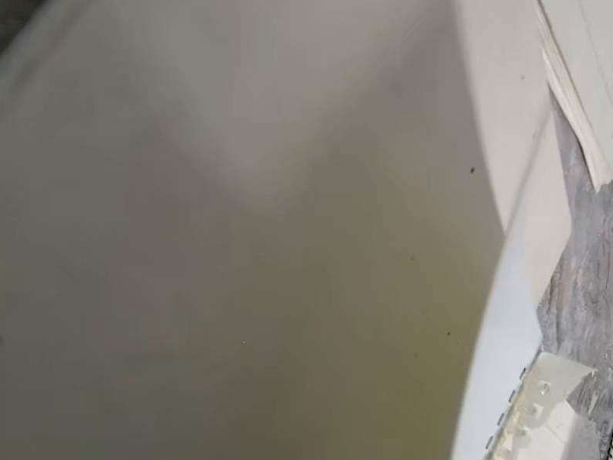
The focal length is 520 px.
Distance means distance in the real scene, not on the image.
distance from the point at (594, 19) to the point at (611, 105) is roughly 2 inches
distance from the point at (584, 109) to the point at (536, 18) is roughly 3 inches
distance from the point at (576, 101) to the point at (592, 269) is roughly 5 inches
As far as I can tell, the point at (611, 105) is 8 inches from the camera.
From the camera's viewpoint, the farther of the point at (594, 19) and the point at (536, 18) is the point at (594, 19).
The depth of the point at (576, 101) is 7 inches.
Looking through the camera, the point at (584, 109) is about 7 inches away.
The distance between the lens and the point at (592, 269) is 10 inches.
